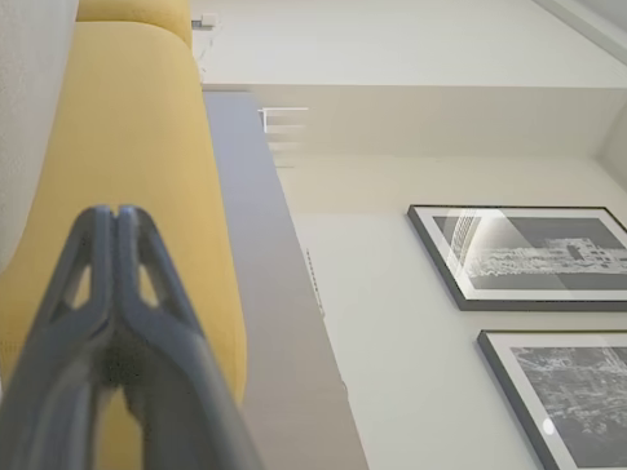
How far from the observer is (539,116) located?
2397mm

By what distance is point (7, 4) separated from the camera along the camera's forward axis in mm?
598

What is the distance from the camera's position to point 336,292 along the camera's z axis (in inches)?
69.46

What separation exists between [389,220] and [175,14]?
888 mm

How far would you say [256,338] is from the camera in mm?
1224

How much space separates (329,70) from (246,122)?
17.75 inches

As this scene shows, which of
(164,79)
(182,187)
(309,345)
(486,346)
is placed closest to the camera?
(182,187)

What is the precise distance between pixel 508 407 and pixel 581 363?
0.754ft

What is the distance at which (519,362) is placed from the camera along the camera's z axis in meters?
1.666

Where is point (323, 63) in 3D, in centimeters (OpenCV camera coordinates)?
(3.8, -59.4, 226.4)

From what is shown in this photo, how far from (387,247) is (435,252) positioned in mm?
125

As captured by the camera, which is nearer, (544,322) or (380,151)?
(544,322)

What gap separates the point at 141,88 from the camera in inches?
52.53

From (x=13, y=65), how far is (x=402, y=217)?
5.103ft

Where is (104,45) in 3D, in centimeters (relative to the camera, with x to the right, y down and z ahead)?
(-49.7, -46.7, 146.8)

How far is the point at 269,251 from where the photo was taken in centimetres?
145.3

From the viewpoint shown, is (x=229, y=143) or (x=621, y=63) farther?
(x=621, y=63)

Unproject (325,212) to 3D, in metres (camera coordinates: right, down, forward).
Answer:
(0.030, -0.071, 2.034)

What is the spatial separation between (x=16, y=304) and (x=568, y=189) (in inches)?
78.04

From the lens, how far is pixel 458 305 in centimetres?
181.8

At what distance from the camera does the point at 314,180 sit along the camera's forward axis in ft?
7.094

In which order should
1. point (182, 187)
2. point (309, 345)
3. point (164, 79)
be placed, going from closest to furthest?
point (182, 187) < point (309, 345) < point (164, 79)

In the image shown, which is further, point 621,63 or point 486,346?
point 621,63
